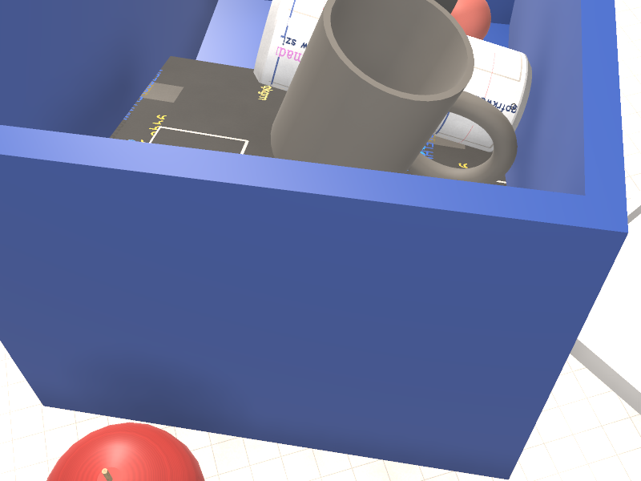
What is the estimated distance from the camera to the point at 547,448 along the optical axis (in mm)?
450

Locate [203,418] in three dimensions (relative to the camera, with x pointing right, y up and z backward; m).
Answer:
(-0.063, -0.095, -0.443)

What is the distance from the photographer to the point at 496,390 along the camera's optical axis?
0.361m

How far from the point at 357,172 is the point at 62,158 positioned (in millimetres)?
101

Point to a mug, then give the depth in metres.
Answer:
(374,113), 0.324 metres

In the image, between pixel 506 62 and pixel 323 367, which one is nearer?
pixel 323 367

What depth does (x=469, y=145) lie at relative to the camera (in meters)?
0.431

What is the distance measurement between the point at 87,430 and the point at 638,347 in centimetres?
31.7

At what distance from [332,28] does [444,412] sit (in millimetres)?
182

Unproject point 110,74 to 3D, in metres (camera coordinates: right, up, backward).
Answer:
(-0.118, 0.094, -0.469)

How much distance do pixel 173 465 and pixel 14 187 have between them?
15.4cm

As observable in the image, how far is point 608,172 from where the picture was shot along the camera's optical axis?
0.276 meters

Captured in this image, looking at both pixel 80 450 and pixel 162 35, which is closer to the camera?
pixel 80 450

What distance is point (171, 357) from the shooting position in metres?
0.390

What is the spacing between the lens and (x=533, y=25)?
485 millimetres

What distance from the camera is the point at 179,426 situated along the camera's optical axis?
0.457 metres

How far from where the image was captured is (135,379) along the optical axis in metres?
0.417

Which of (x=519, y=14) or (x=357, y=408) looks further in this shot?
(x=519, y=14)
